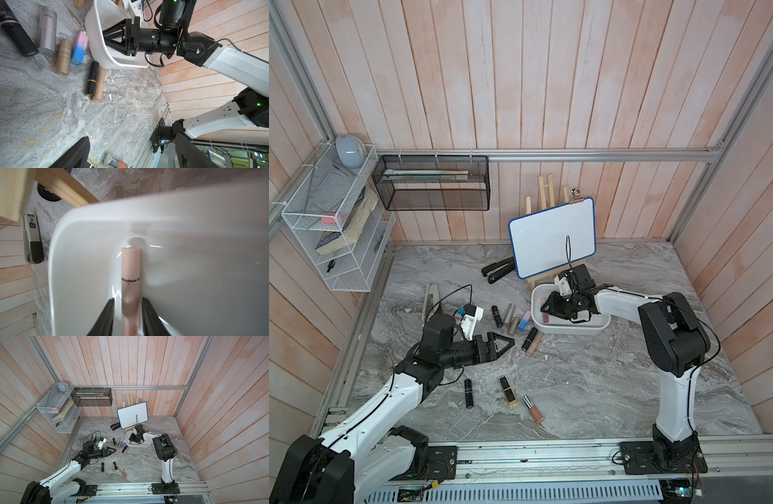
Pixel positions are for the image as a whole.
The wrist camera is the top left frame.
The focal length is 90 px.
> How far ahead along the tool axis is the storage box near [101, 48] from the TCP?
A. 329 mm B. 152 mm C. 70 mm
B.
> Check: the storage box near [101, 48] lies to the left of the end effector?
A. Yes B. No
A.
